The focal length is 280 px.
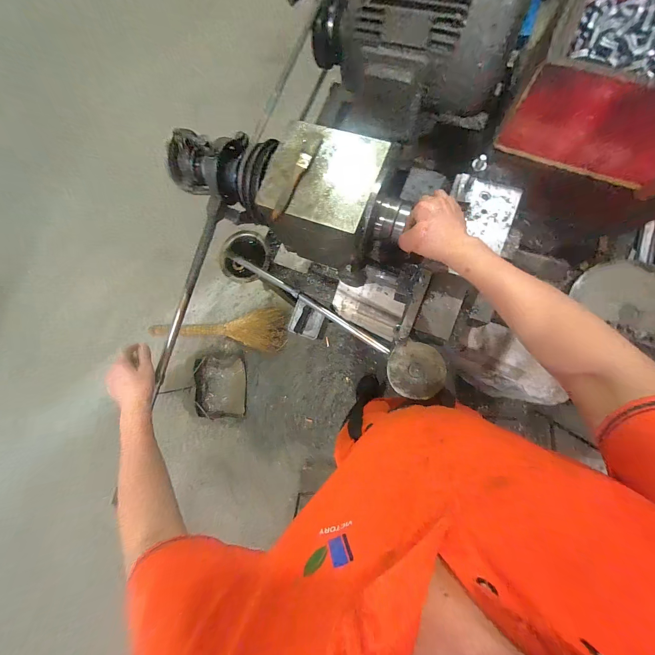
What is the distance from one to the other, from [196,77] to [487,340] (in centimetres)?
149.5

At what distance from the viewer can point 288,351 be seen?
1.444 meters

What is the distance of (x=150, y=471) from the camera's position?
39.6cm

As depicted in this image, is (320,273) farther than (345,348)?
No

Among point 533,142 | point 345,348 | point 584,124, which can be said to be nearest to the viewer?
point 584,124

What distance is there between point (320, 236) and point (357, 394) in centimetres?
91.7

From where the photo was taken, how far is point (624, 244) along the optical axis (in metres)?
0.652

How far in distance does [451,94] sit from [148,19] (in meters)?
1.184

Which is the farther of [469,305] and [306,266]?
[306,266]

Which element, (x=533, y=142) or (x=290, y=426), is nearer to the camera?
(x=533, y=142)

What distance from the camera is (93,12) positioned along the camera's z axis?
3.044ft

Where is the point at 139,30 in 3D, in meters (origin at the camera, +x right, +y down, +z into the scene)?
(-0.674, -1.060, 1.002)

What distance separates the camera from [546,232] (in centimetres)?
65.6

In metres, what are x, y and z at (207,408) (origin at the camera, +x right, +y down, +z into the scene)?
(-0.634, 0.421, 1.464)

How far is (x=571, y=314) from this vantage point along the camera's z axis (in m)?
0.292

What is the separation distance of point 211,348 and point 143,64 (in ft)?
3.932

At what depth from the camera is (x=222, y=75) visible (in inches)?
47.81

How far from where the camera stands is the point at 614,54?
41.6cm

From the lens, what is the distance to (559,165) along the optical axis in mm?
498

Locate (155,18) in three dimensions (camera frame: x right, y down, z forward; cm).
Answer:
(-61.9, -110.7, 100.7)

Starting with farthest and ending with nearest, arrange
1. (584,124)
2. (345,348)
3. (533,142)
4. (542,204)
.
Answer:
(345,348) → (542,204) → (533,142) → (584,124)

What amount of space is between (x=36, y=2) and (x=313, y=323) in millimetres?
1476

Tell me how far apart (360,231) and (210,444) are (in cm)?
142.3
